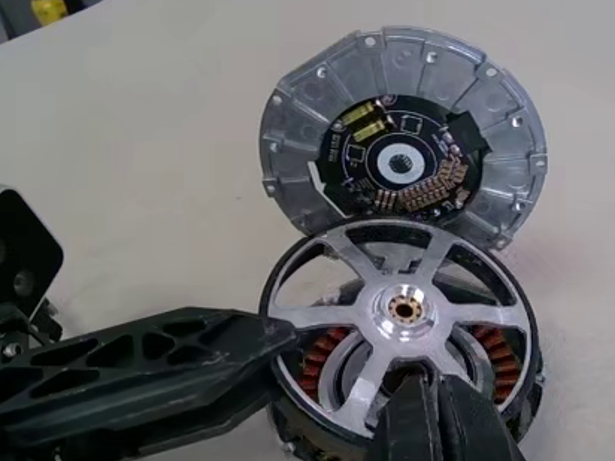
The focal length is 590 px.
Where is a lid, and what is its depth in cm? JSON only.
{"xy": [399, 123], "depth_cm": 18.0}
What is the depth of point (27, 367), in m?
0.15
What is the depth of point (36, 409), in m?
0.14
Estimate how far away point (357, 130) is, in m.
0.18
